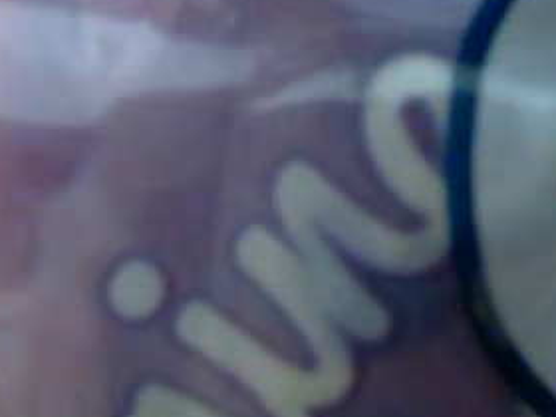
The distance from the camera to the spot at pixel (x=32, y=58) is 9.1 centimetres.
Judging by eye, the spot at pixel (x=171, y=205) is 9.3 centimetres from the camera.
The camera sees the spot at pixel (x=20, y=132) at a depth of 9.2 centimetres.
